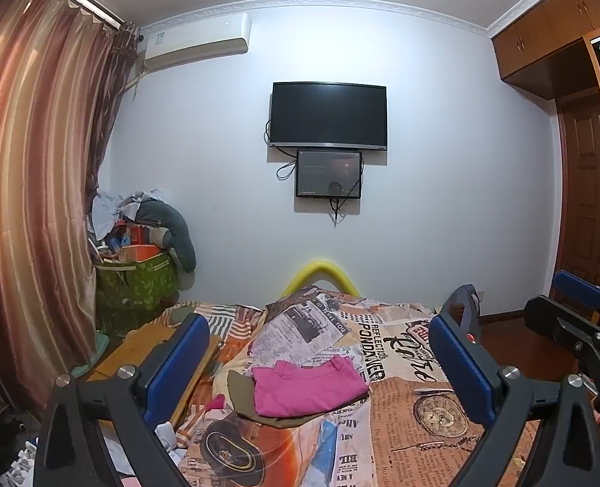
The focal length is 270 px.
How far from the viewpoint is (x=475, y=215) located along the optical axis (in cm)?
164.0

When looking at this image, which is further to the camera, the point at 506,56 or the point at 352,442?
the point at 506,56

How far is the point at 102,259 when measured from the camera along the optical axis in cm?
134.3

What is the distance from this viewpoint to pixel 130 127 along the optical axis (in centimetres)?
166.5

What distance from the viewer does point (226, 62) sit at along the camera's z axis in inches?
61.00

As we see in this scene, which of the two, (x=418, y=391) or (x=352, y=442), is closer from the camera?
(x=352, y=442)

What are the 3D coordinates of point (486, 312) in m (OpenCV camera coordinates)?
(1.554, 0.597, 1.774)

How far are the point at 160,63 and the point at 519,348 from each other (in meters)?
3.533

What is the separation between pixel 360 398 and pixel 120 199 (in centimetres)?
199.2

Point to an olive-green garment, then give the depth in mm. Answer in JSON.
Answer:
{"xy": [242, 394], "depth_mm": 551}

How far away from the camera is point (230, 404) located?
509 millimetres

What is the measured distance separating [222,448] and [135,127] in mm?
2171

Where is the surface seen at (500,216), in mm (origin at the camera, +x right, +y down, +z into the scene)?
(1549, -210, 1627)

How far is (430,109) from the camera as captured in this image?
5.014ft

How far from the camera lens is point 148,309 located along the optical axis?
54.35 inches

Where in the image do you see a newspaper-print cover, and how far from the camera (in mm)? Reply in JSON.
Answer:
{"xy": [426, 416], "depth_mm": 411}

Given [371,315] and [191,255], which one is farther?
[191,255]

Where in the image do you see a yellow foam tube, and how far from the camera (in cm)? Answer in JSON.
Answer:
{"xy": [318, 275], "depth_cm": 175.1}

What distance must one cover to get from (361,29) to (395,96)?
613mm

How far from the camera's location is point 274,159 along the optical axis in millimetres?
1661
